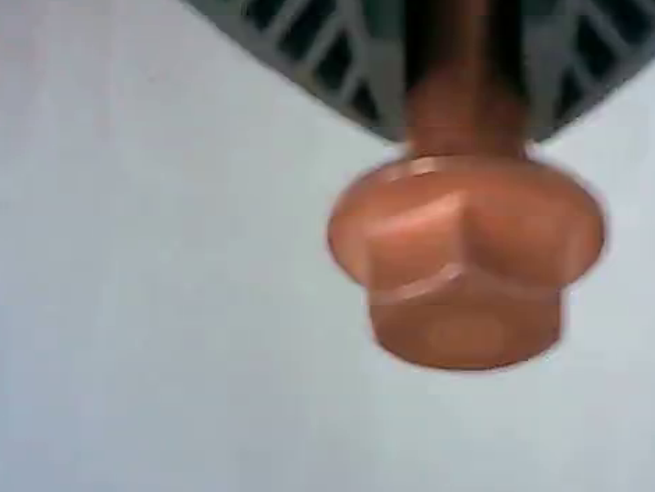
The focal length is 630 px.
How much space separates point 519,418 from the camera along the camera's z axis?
302 millimetres

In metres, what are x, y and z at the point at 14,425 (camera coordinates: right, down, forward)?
(-0.141, 0.081, 0.277)

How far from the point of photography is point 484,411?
0.986 ft

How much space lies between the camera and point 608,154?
32.5 cm

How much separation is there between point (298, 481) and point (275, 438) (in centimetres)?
2.2

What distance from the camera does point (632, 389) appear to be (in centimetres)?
31.0

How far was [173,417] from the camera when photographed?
28.5 centimetres

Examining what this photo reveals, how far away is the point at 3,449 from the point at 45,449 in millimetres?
18

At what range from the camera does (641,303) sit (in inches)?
12.45

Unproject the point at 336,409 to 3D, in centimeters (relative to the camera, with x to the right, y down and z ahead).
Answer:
(0.4, 7.6, 29.4)

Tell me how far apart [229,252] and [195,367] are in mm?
56

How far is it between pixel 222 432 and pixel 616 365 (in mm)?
191

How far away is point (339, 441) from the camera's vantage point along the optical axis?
292 millimetres

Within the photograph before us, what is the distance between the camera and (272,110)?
0.309 meters
